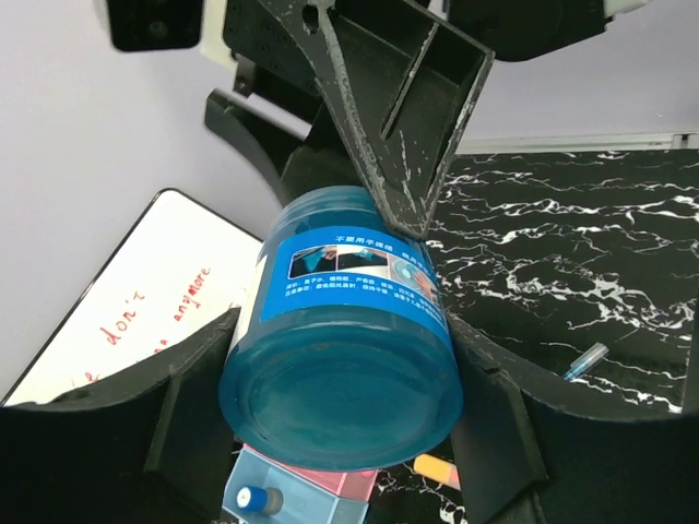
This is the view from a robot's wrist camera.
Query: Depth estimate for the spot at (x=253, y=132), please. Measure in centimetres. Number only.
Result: 19.9
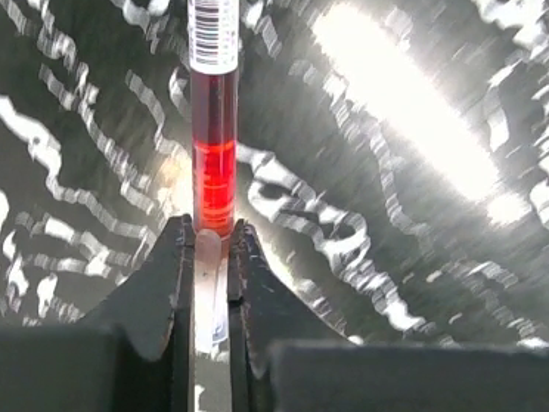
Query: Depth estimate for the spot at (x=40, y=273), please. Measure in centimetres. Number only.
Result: 33.6
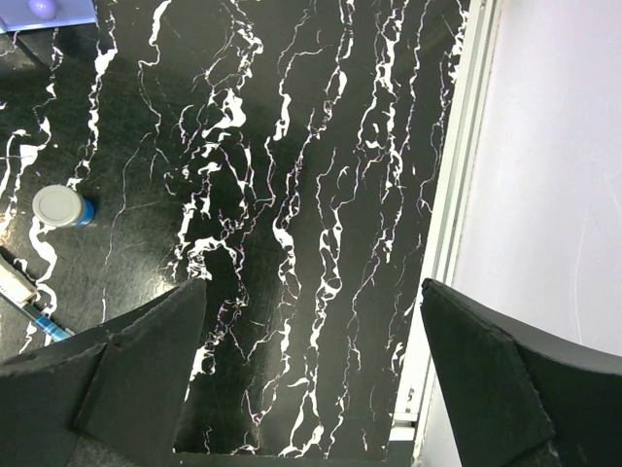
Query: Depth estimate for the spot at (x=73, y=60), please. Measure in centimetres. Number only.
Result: 34.8
